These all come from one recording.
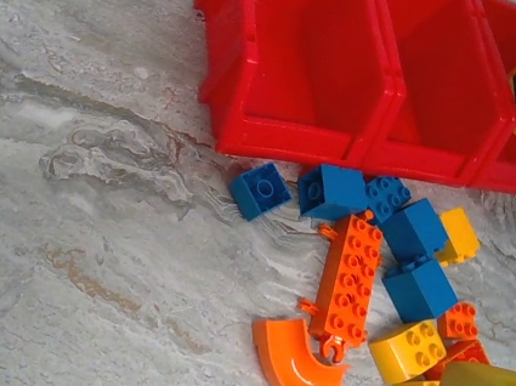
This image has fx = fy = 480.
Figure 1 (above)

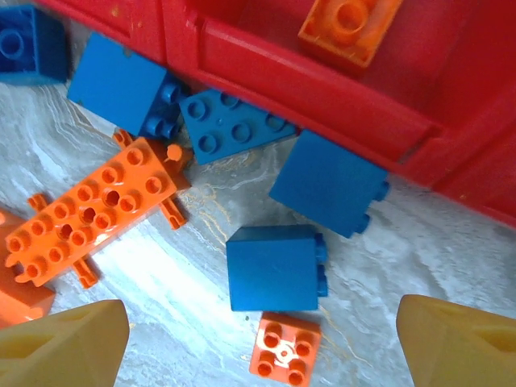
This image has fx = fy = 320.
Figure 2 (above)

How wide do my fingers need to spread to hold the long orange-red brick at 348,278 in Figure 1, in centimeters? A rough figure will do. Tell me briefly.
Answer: Somewhere near 4 cm.
